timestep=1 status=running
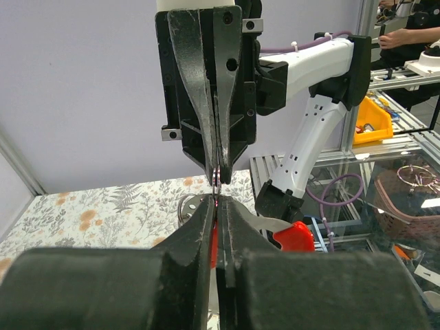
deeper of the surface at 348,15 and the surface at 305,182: The surface at 348,15
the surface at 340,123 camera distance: 79 cm
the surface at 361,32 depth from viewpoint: 62 cm
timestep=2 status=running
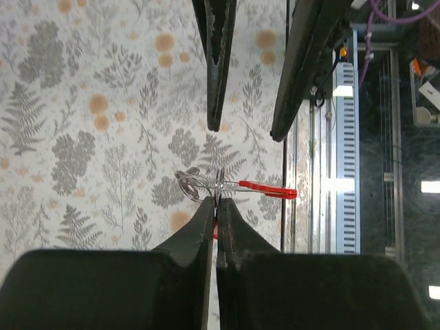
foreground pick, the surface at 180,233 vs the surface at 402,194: The surface at 180,233
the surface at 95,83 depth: 53 cm
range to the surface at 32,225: 50 cm
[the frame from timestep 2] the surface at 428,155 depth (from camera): 46 cm
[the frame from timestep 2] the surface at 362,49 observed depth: 50 cm
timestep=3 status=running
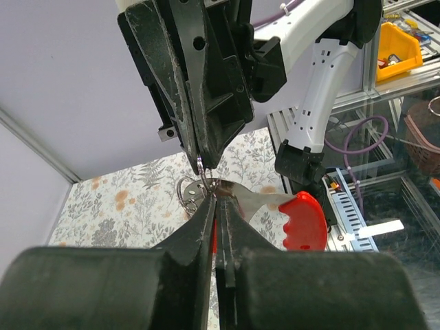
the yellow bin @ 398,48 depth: 78 cm
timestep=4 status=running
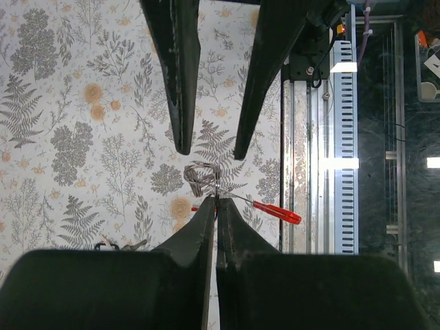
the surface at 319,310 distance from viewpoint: 3 cm
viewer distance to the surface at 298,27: 9 cm
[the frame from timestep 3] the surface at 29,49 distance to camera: 65 cm
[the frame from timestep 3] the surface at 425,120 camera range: 63 cm
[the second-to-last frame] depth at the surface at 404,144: 61 cm
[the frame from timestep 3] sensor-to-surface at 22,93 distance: 74 cm
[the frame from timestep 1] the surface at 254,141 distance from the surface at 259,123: 60 cm
